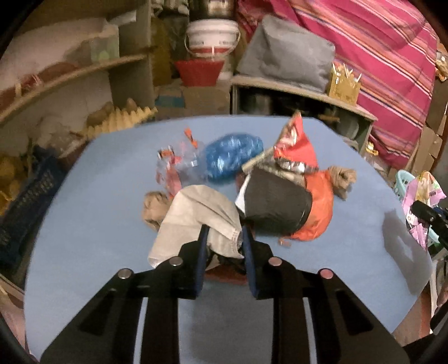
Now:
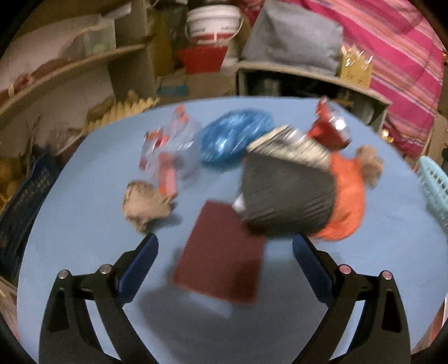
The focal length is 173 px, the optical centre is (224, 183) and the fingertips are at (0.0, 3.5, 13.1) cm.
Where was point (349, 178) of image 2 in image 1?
[320, 191]
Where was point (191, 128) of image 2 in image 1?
[198, 150]
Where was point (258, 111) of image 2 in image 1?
[250, 136]
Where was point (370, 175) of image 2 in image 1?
[341, 189]
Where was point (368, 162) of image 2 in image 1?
[338, 178]
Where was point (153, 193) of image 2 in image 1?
[167, 202]
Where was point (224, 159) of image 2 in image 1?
[224, 176]
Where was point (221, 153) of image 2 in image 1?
[221, 171]
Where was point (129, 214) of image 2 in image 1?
[149, 218]
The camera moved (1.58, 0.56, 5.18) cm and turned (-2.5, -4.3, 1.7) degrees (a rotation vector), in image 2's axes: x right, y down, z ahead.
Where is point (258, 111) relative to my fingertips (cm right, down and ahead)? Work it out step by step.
Same point in image 1: (250, 136)
Lens distortion: too large to triangulate
Depth by eye ≈ 21.2 cm
Right of the camera ≈ 4.5 cm
Down from the camera ≈ -9.5 cm
From the fingertips = (right, down, depth) - fingertips = (4.5, -9.5, 21.2) - (0.0, 3.5, 13.1) = (4.5, -13.0, 8.1) cm
Would the fingertips close on that exact spot? no
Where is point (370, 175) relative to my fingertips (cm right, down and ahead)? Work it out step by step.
Same point in image 1: (341, 189)
Lens distortion: too large to triangulate
Depth by eye ≈ 16.8 cm
Right of the camera ≈ 19.4 cm
Down from the camera ≈ -1.0 cm
From the fingertips = (right, down, depth) - fingertips = (19.4, -1.0, 16.8) - (0.0, 3.5, 13.1) = (19.4, -4.5, 3.7) cm
Would the fingertips close on that exact spot? no
